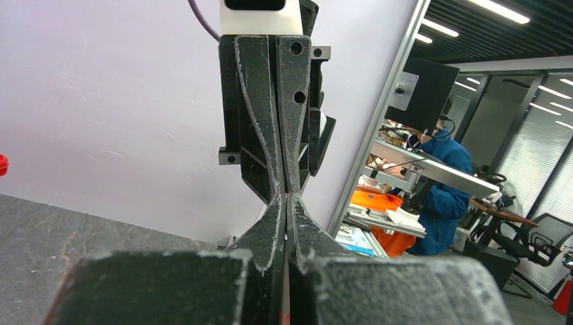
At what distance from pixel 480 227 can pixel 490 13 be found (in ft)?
8.20

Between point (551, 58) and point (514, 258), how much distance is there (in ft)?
8.91

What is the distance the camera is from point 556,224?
3159 mm

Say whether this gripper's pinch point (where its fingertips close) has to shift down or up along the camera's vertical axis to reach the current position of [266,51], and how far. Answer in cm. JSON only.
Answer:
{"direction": "up", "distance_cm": 9.0}

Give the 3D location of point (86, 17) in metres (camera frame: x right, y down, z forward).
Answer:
(-0.498, -0.353, 0.703)

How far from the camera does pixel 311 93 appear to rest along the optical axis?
0.23 metres

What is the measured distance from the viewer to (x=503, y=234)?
136.84 inches

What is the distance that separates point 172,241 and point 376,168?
67.5 centimetres

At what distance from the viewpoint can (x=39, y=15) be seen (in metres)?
0.69

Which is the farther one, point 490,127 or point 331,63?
point 490,127

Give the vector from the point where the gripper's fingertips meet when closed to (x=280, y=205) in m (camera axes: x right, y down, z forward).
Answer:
(-0.003, -0.001, -0.028)

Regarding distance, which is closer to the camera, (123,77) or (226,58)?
(226,58)

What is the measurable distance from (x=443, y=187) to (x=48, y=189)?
5.273 ft

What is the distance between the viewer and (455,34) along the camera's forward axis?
4136 millimetres

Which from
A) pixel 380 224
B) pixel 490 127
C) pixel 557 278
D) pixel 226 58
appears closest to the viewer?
pixel 226 58

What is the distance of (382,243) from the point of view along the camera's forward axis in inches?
59.79

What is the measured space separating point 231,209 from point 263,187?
685 millimetres

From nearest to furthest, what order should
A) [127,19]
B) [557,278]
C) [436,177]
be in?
[127,19]
[436,177]
[557,278]

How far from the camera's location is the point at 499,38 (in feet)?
12.54

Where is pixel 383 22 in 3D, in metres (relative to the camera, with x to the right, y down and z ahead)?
(0.242, -0.369, 0.760)

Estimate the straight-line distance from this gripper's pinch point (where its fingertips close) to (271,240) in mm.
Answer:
64

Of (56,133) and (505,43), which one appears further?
(505,43)

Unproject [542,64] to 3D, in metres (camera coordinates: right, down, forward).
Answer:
(3.363, -1.315, 3.859)

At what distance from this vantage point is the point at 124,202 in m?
0.82

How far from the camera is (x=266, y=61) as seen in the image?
0.19 m

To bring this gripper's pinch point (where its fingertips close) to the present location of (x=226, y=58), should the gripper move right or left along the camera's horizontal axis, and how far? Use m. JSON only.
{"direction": "left", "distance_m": 0.042}

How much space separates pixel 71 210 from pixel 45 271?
0.29m
